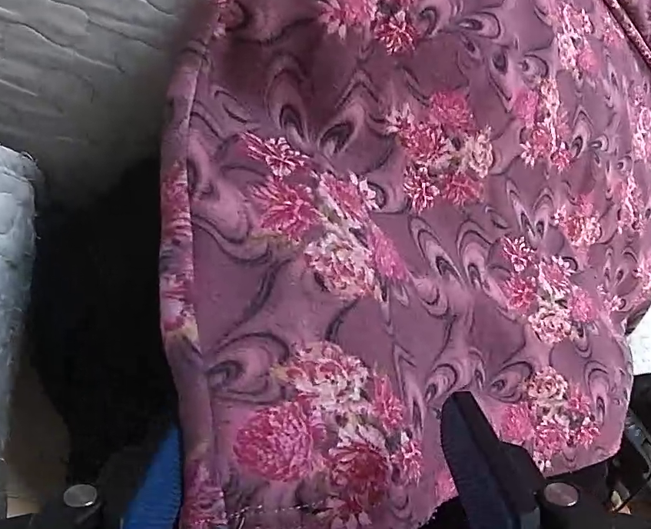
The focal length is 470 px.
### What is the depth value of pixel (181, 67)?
13.0 cm, roughly.

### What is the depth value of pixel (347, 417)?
The depth is 12.4 cm.

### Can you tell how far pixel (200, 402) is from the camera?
About 10.2 cm.

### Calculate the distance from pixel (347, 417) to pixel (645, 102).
Close to 36.3 cm.

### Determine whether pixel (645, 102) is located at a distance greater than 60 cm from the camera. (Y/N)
N

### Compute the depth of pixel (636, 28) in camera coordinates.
28.9 cm or so.

